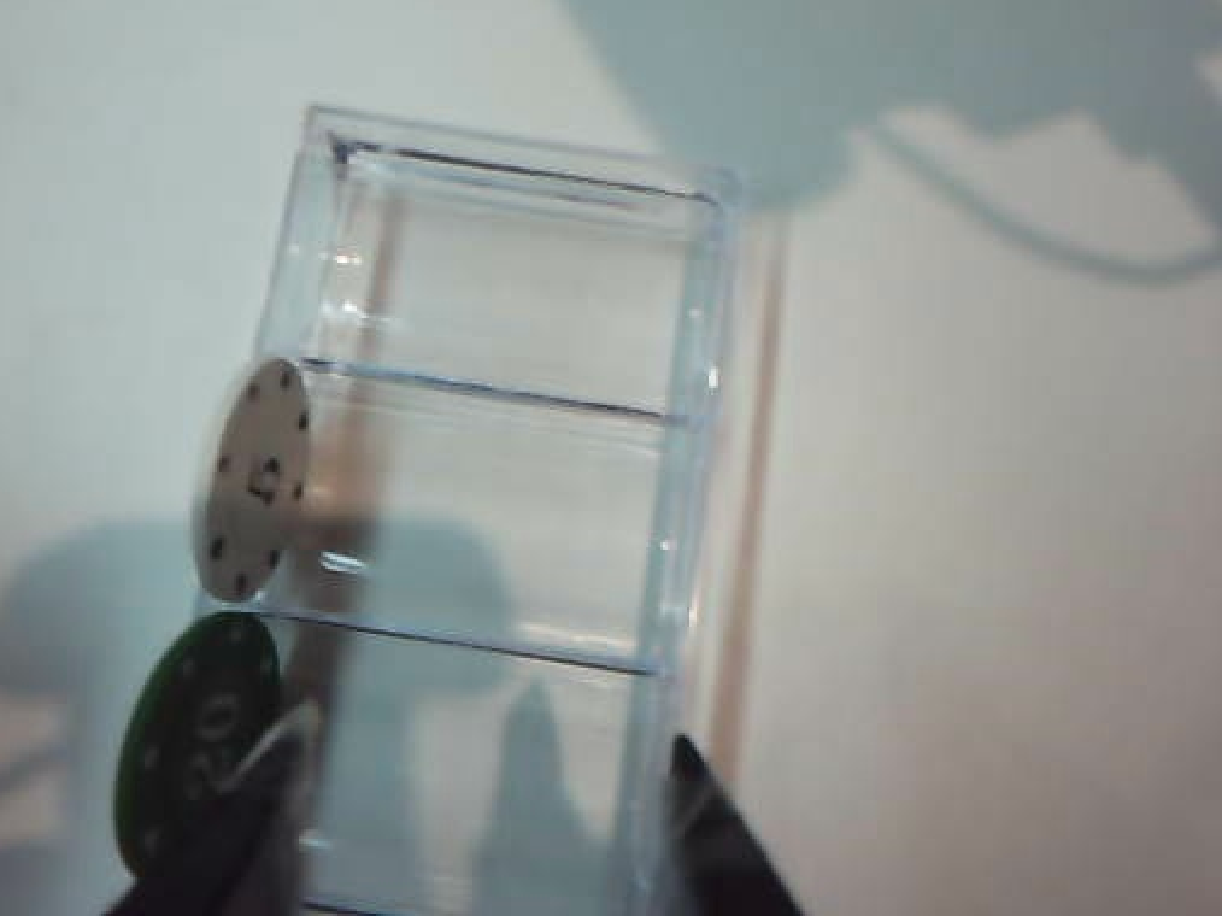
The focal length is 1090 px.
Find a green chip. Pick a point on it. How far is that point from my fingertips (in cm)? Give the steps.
Where the fingertips would meet: pixel (482, 779), depth ≈ 9.5 cm
Green chip: pixel (208, 705), depth ≈ 16.1 cm
Ahead = object depth - fingertip depth = 16.1 - 9.5 = 6.6 cm
Right of the fingertips ≈ -4.7 cm
Down from the fingertips ≈ 1.6 cm
Total distance = sqrt(ahead^2 + right^2 + down^2) = sqrt(6.6^2 + (-4.7)^2 + 1.6^2) = 8.3 cm
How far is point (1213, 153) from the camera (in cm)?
21.5
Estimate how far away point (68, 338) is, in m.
0.199
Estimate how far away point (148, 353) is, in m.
0.199
